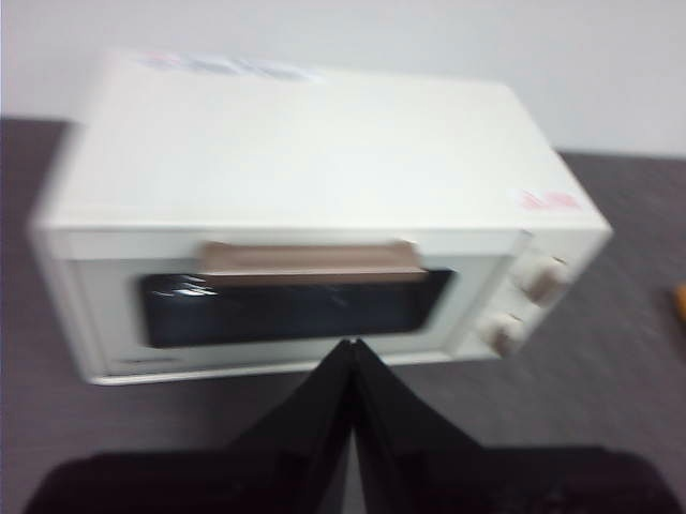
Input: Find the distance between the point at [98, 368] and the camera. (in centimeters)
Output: 37.2 centimeters
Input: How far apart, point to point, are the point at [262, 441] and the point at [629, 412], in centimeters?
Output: 51.6 centimeters
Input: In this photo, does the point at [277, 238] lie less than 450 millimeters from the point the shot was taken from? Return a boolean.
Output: True
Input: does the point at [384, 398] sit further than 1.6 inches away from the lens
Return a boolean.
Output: True
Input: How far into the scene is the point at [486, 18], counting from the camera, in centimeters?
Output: 64.1 centimeters
